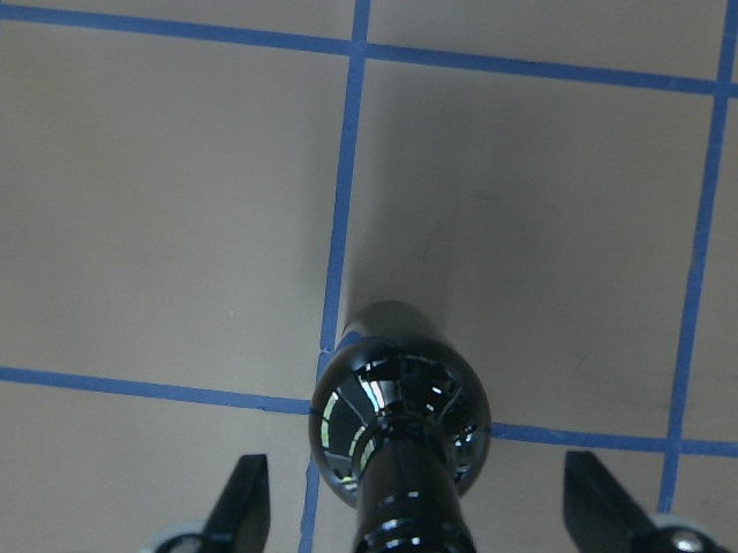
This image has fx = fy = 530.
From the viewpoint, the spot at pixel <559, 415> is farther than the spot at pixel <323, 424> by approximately 6.6 inches.
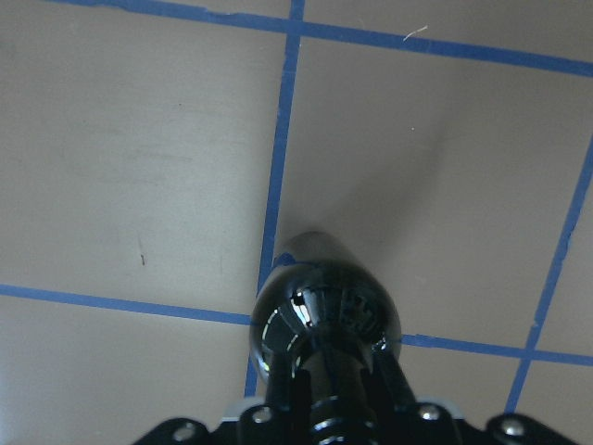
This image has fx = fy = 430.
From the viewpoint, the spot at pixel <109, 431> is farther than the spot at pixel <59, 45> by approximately 3.7 inches.
